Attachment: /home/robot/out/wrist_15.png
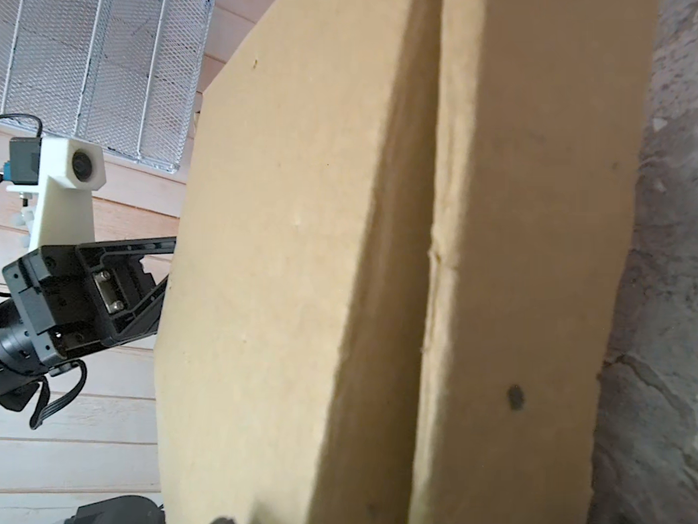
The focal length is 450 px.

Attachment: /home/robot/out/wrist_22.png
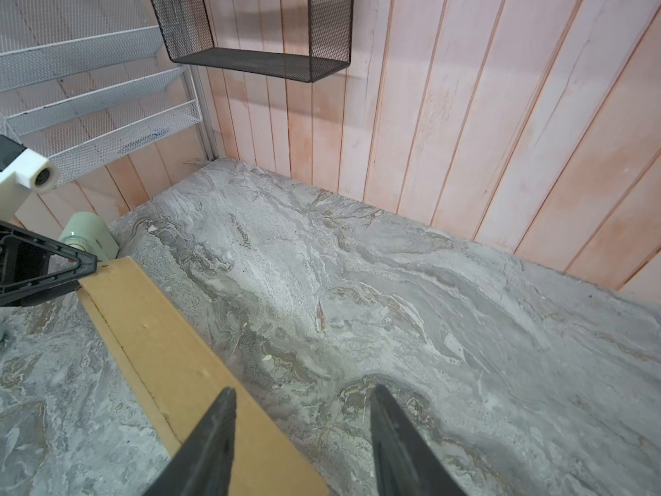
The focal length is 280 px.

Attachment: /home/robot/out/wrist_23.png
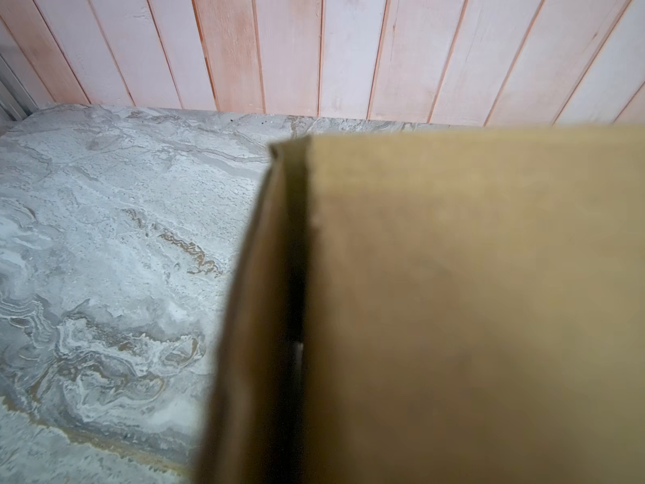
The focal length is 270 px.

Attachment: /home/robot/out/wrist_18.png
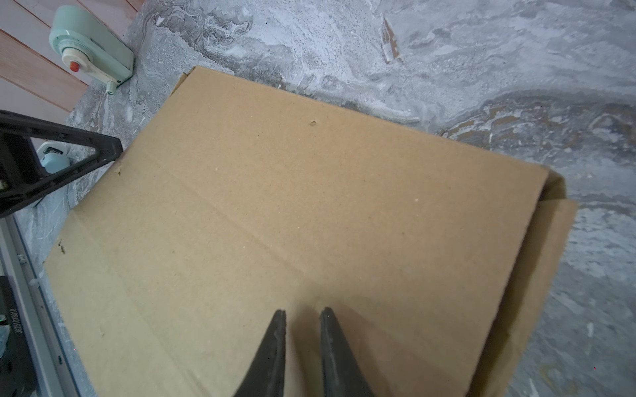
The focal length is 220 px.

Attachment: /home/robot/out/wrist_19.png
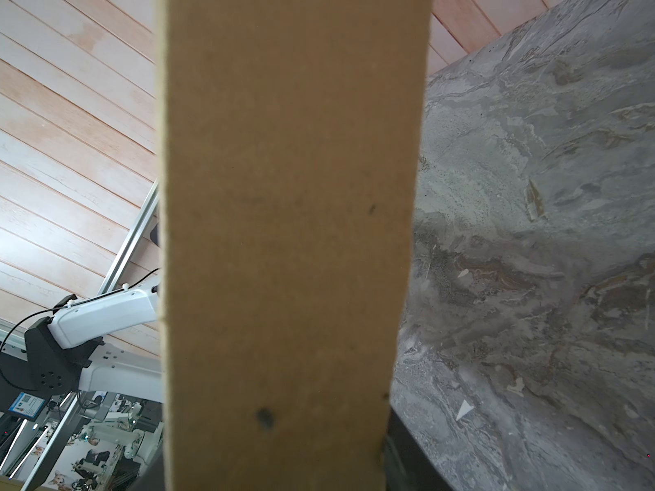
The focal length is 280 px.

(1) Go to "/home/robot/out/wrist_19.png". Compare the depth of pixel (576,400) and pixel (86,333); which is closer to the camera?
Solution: Pixel (576,400).
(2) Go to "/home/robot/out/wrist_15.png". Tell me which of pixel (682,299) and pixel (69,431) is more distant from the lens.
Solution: Pixel (69,431).
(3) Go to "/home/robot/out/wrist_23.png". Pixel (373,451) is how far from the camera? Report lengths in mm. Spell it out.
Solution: Sixty-six millimetres.
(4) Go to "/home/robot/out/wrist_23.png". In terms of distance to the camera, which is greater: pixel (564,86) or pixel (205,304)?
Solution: Pixel (564,86).
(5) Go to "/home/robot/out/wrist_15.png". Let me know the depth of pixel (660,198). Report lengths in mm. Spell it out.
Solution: One hundred thirteen millimetres.
